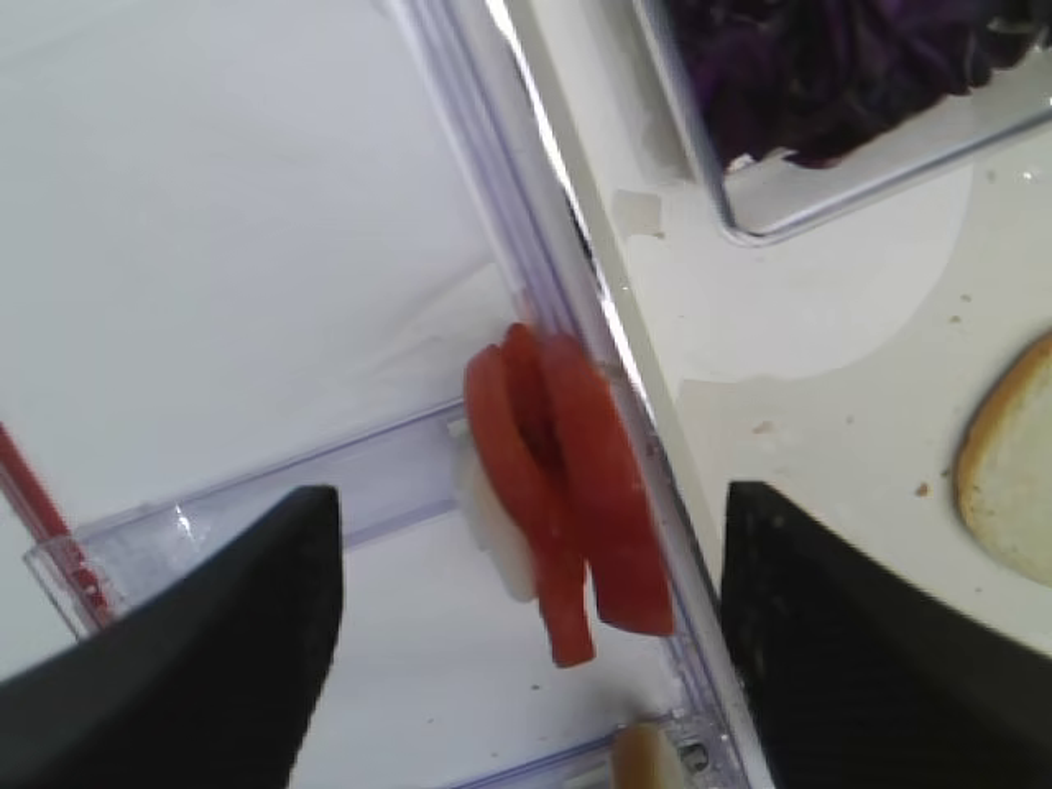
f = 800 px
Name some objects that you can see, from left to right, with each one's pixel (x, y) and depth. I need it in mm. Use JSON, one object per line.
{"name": "red stick", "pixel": [41, 518], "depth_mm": 246}
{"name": "clear plastic container", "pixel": [438, 678], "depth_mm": 273}
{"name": "clear plastic container", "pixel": [771, 199], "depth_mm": 222}
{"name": "purple shredded cabbage", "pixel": [816, 81], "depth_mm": 186}
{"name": "round bread bun", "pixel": [1003, 469], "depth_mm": 245}

